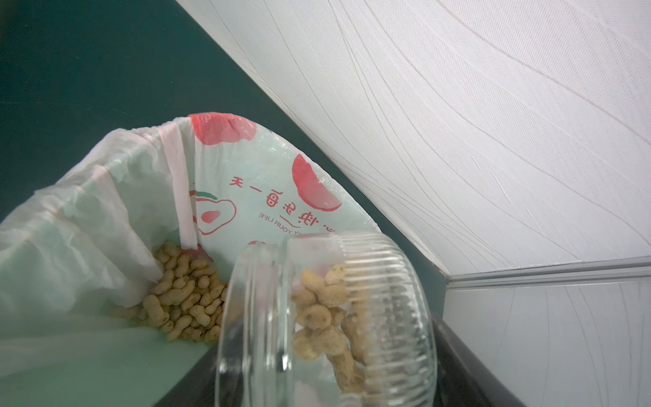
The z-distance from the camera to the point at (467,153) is 460 millimetres.
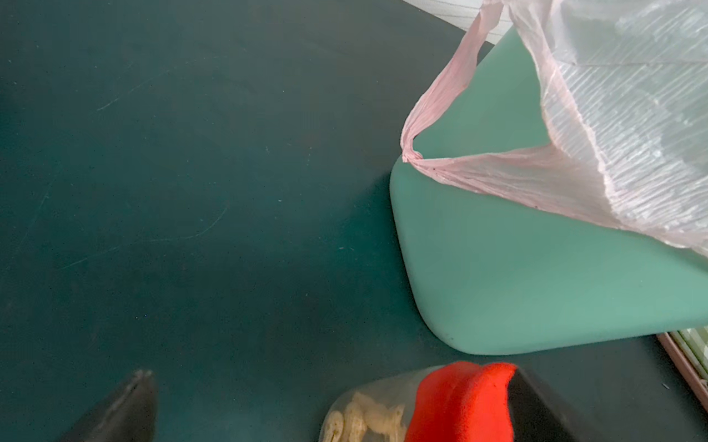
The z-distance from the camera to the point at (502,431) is 145 millimetres.
